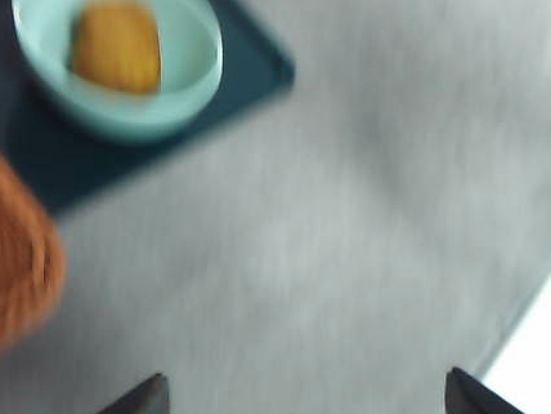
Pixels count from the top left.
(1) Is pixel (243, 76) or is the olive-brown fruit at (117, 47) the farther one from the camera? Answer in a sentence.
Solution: I think pixel (243, 76).
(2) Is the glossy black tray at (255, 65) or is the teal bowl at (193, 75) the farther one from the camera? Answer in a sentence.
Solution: I think the glossy black tray.
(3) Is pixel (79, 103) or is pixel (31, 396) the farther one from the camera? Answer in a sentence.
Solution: I think pixel (79, 103).
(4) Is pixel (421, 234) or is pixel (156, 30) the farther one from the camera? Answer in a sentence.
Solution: I think pixel (421, 234).
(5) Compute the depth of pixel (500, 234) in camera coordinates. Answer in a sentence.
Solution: It's roughly 49.3 centimeters from the lens.
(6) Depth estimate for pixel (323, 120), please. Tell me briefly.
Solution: Close to 47.9 centimeters.
